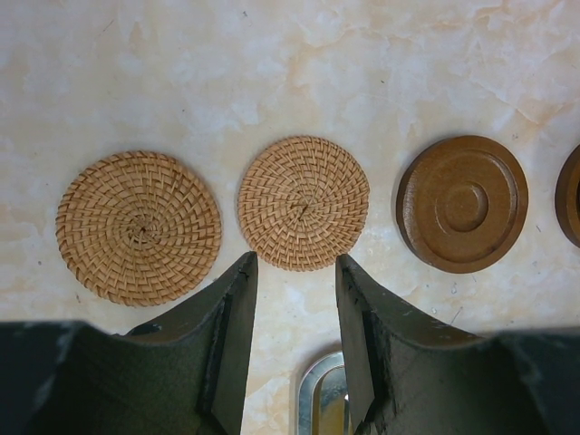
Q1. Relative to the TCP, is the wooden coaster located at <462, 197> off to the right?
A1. yes

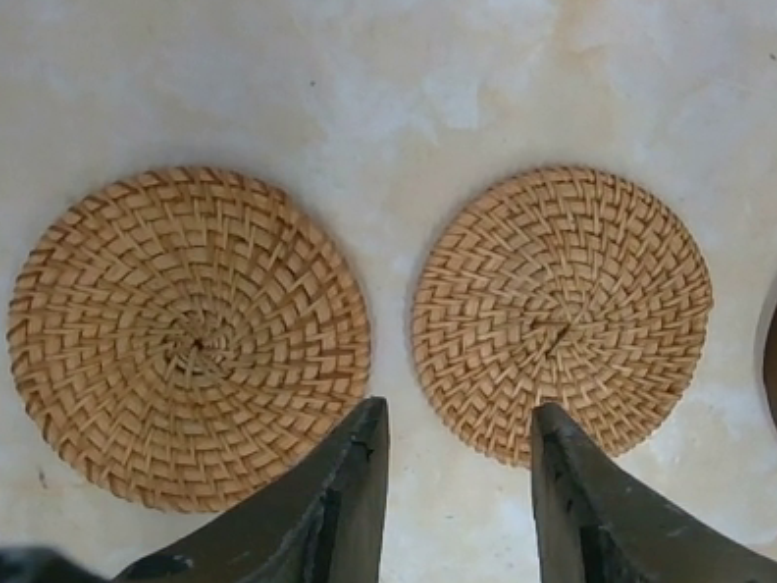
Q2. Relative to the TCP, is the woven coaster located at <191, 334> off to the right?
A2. no

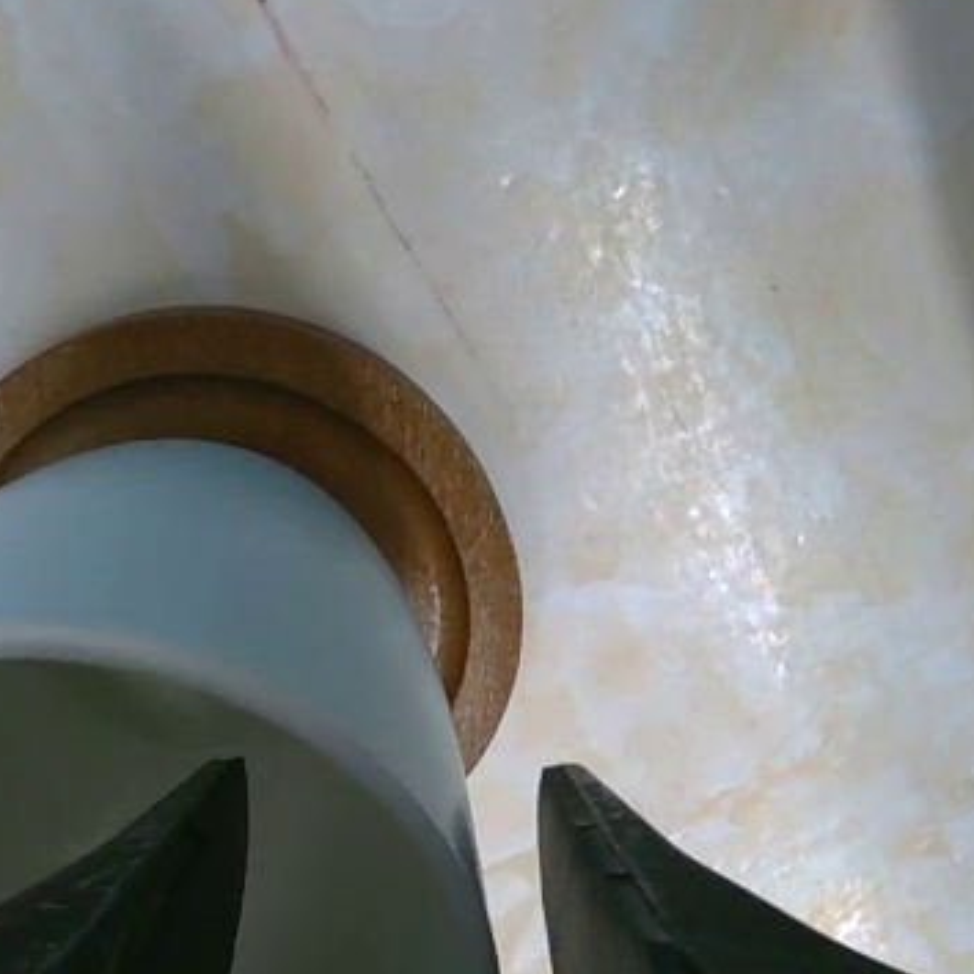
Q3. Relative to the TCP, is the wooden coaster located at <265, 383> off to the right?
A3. no

